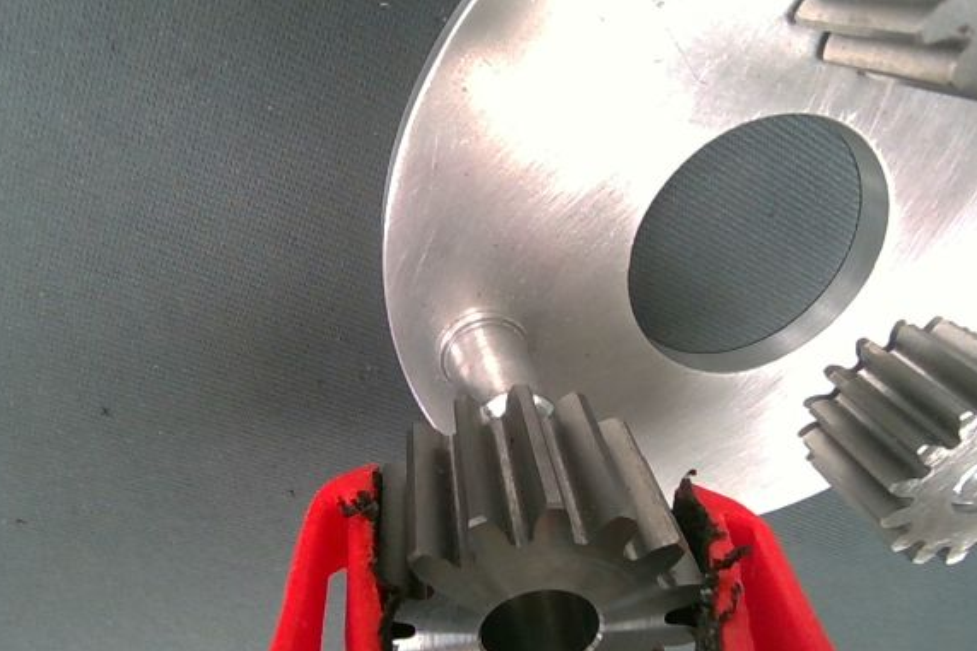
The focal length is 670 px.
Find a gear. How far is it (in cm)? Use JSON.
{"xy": [899, 438], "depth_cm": 11.8}
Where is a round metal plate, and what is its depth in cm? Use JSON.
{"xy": [610, 45], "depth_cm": 9.8}
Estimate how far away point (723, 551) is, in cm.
7.9
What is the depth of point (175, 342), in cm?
12.1
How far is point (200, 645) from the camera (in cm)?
16.2
